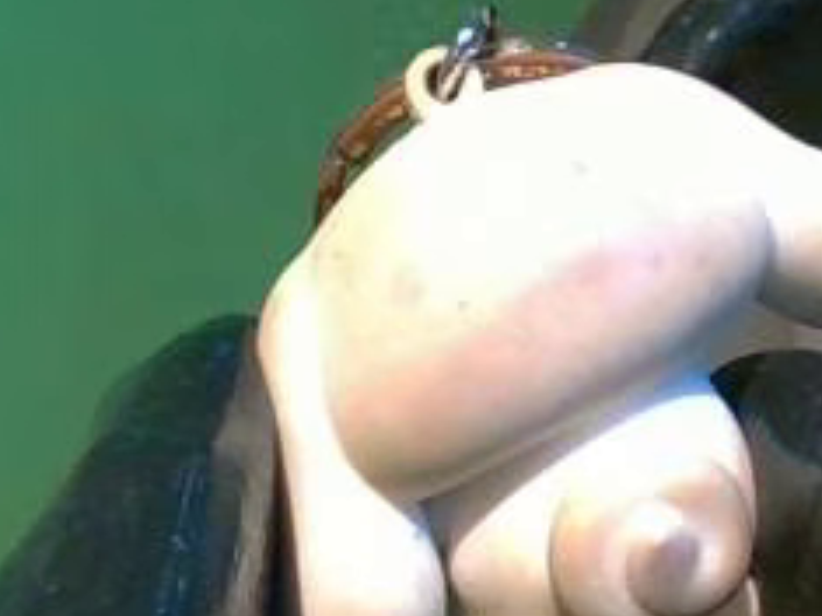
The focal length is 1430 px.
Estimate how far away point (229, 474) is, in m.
0.078
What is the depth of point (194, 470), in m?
0.076
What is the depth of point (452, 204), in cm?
8.4
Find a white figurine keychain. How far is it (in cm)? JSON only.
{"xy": [519, 292], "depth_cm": 8.2}
